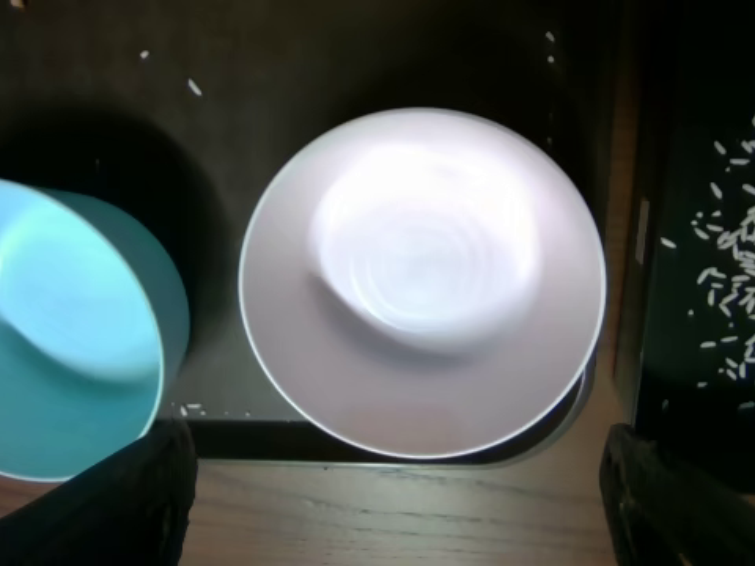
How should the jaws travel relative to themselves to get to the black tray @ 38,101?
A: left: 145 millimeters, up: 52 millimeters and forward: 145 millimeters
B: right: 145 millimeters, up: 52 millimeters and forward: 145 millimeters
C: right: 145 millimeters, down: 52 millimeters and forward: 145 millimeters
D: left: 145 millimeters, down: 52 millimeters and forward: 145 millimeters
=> A
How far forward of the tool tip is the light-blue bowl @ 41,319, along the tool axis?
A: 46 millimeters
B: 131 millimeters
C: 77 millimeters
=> B
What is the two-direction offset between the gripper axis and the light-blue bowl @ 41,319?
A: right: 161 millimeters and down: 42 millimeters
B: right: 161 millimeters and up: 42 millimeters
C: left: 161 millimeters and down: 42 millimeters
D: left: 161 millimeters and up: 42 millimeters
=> C
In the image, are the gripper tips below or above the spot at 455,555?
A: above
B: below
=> A
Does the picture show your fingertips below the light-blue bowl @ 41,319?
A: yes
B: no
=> A
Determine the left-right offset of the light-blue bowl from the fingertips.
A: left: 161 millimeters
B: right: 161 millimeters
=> A
